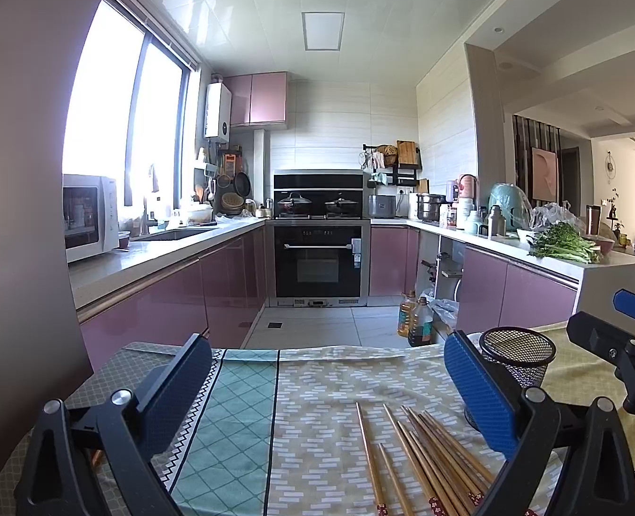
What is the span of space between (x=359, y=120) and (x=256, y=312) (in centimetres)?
216.7

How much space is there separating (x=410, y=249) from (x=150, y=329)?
218.1 centimetres

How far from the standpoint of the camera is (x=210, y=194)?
2341mm

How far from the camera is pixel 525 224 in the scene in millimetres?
1461

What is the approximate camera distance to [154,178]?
4.084 ft

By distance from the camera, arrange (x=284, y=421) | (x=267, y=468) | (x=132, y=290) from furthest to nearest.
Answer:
(x=132, y=290) > (x=284, y=421) > (x=267, y=468)

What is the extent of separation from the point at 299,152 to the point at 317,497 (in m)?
2.986

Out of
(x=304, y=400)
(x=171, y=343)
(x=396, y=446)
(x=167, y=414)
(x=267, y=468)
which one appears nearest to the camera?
(x=167, y=414)

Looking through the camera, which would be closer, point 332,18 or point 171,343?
point 171,343

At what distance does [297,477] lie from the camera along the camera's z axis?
0.202m

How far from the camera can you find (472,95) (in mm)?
1589

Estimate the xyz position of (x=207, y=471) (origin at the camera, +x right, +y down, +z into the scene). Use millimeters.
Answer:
(-102, 195, 196)

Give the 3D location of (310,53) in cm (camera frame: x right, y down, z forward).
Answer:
(-7.4, -179.7, 210.3)

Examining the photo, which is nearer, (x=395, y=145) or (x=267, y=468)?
(x=267, y=468)

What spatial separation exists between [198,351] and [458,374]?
9.7cm

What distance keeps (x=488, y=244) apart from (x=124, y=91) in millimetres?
2166

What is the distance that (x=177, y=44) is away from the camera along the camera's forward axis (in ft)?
5.037

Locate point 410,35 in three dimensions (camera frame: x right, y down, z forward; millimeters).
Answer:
(696, -1707, 1651)

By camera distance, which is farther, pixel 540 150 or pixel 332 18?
pixel 540 150

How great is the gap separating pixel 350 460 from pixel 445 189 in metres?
2.447

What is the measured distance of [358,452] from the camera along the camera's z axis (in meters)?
0.232

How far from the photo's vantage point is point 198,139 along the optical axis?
219.9 centimetres

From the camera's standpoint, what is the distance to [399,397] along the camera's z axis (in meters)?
0.314
